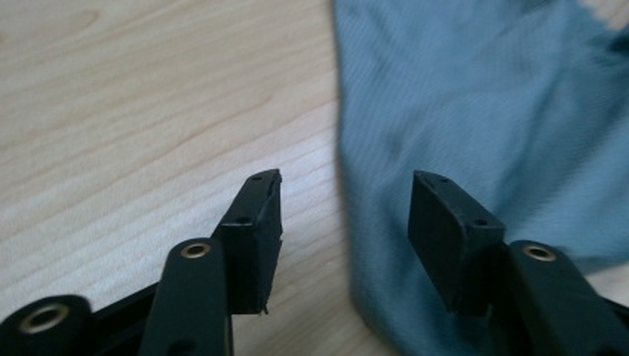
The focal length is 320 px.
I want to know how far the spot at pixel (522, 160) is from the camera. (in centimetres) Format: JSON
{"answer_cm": 13.6}
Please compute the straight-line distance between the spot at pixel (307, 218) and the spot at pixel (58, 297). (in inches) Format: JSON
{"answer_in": 3.1}
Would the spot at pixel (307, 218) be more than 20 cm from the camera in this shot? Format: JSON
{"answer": false}
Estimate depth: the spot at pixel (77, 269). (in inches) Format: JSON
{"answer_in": 4.2}
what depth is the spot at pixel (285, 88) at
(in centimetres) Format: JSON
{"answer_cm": 15.3}
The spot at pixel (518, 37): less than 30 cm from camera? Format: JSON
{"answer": true}
